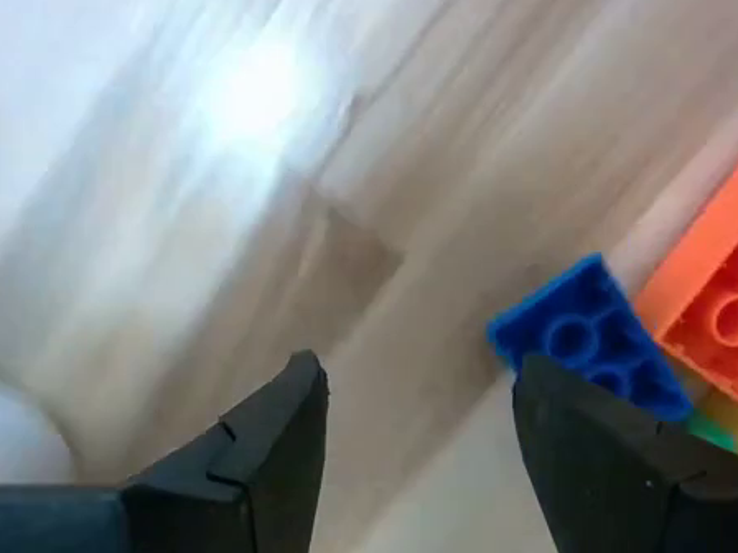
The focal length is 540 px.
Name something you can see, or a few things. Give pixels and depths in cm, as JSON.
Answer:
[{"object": "small blue brick", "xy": [579, 323], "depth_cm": 12.2}]

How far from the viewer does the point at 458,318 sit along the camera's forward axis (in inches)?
5.81

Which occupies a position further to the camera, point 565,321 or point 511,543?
point 511,543

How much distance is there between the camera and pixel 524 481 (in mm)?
158

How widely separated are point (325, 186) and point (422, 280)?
3.6cm

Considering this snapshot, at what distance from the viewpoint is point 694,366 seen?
0.127m

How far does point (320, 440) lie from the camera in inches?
3.64

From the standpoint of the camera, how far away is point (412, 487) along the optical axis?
15.7 cm

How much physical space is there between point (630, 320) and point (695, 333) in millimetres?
21

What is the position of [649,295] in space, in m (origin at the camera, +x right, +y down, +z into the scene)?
(0.073, 0.005, 0.137)

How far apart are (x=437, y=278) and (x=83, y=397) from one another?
0.341 ft

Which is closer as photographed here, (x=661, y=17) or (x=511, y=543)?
(x=661, y=17)

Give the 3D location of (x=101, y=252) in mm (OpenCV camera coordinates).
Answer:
(-71, -6, 140)

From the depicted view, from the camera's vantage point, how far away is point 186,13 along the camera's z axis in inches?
5.11

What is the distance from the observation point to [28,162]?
5.31 inches

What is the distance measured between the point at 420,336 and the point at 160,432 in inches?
3.10

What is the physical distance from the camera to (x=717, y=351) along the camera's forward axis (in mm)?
129

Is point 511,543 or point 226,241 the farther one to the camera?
point 511,543
